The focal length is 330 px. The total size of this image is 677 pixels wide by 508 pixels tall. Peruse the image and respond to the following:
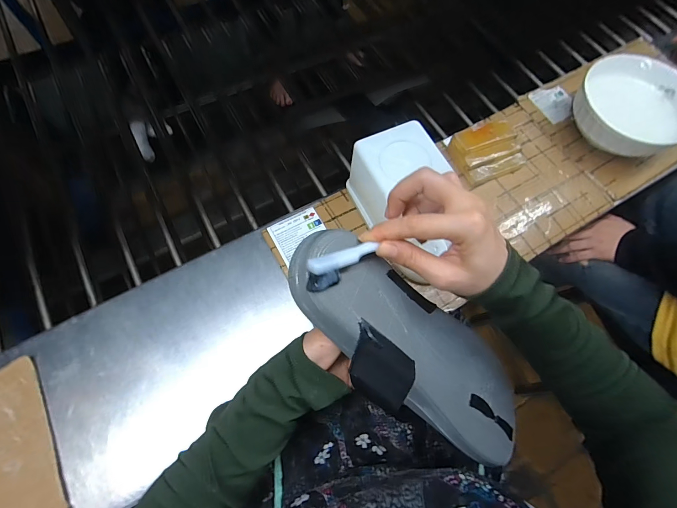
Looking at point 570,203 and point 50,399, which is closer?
point 50,399

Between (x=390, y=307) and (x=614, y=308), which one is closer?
(x=390, y=307)

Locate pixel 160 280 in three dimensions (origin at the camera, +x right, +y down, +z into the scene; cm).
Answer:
(-24.3, 3.6, 44.7)

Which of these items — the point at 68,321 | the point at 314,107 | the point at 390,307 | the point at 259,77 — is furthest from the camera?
the point at 259,77

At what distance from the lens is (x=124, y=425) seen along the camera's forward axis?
1.250 ft

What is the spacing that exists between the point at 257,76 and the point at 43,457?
1220 mm

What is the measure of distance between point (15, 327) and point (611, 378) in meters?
0.85

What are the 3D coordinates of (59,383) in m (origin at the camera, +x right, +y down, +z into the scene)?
(-0.339, 0.157, 0.398)

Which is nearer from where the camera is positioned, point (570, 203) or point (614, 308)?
point (570, 203)

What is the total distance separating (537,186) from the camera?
0.52 m

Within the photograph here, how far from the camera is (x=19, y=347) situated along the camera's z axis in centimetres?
41.4

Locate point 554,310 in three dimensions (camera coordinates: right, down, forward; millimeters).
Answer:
(177, 47, 268)

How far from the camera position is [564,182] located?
524 millimetres

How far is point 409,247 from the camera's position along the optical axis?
245mm

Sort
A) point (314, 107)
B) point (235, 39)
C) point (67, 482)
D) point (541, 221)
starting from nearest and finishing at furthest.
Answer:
point (67, 482) < point (541, 221) < point (314, 107) < point (235, 39)

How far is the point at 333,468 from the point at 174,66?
4.054ft

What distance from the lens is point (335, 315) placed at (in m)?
0.23

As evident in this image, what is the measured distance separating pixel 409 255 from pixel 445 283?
34 mm

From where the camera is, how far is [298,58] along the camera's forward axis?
1155mm

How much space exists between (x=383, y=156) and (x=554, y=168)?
1.070ft

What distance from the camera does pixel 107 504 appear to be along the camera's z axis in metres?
0.36

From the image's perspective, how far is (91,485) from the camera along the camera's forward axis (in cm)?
36.2

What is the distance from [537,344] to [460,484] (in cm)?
13.3
